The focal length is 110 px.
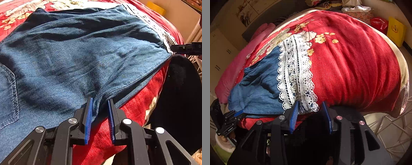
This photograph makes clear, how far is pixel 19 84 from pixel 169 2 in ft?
5.736

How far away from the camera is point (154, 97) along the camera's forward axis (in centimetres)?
18.3

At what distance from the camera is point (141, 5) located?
1.206ft

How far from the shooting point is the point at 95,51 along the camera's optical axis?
0.149m

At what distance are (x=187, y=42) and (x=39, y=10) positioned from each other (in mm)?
1555

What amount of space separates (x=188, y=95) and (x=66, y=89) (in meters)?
0.240

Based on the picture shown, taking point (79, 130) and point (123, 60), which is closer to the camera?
point (79, 130)

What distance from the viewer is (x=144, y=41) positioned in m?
0.198

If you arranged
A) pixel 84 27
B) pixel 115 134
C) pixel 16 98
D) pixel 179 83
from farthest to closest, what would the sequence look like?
pixel 179 83 → pixel 84 27 → pixel 16 98 → pixel 115 134

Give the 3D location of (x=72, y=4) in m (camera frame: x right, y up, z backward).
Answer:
(-0.093, 0.249, -0.271)

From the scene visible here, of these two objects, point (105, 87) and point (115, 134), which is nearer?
point (115, 134)

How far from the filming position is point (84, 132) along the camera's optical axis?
0.233ft

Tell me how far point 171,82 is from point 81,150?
0.236 m

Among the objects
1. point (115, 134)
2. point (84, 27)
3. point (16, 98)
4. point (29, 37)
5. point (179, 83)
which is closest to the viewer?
point (115, 134)

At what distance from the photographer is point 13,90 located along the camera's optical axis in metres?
0.097

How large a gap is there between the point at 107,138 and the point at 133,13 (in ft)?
0.965

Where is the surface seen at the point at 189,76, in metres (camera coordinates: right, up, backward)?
(0.214, 0.009, -0.193)

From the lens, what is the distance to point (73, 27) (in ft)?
0.493

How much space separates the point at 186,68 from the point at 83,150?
0.925ft

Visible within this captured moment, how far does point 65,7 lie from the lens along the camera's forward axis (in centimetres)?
24.8

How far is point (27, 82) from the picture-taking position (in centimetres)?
10.5

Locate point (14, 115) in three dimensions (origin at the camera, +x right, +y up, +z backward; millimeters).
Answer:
(-96, -38, -87)

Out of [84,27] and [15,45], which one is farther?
[84,27]
